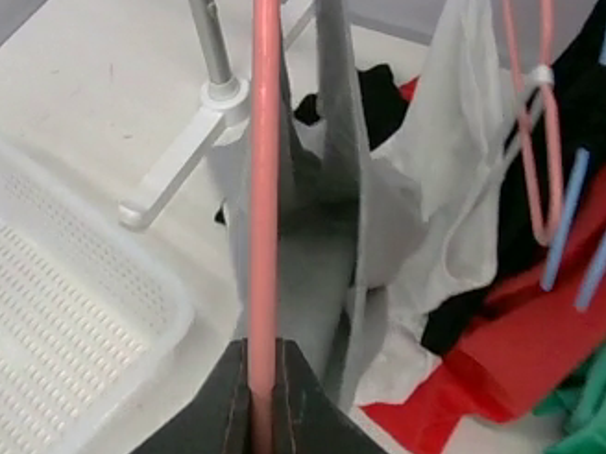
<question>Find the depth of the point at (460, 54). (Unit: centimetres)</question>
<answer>About 51.0 cm</answer>
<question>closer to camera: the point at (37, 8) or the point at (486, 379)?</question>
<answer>The point at (486, 379)</answer>
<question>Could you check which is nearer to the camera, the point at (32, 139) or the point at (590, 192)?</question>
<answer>The point at (590, 192)</answer>
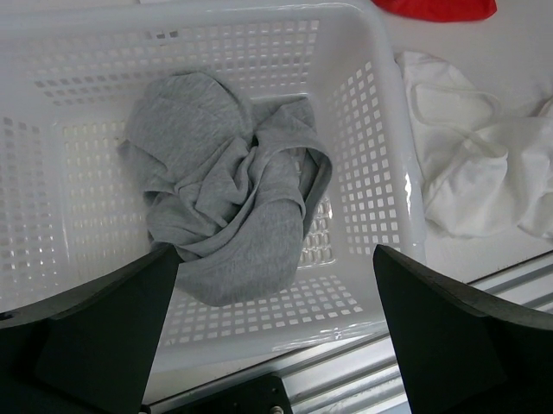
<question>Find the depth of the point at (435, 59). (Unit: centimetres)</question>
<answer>About 37.5 cm</answer>
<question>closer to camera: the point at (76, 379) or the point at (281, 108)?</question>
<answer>The point at (76, 379)</answer>
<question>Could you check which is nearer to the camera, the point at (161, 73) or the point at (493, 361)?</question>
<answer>The point at (493, 361)</answer>
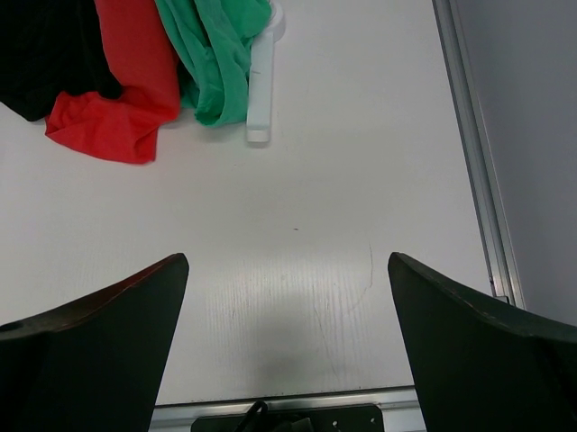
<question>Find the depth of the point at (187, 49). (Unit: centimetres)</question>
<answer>About 31.4 cm</answer>
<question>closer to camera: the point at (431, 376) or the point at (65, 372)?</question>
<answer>The point at (65, 372)</answer>
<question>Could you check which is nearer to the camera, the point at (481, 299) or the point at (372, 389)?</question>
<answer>The point at (481, 299)</answer>
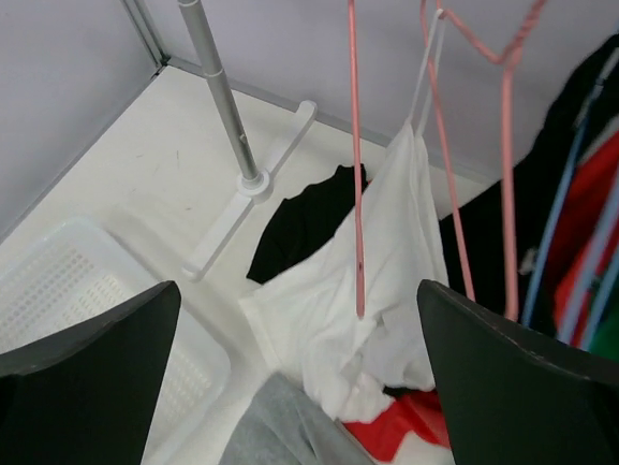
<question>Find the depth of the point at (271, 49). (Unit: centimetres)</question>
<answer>About 70.9 cm</answer>
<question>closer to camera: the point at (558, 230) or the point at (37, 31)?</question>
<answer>The point at (558, 230)</answer>
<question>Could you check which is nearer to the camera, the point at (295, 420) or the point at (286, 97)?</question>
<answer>The point at (295, 420)</answer>
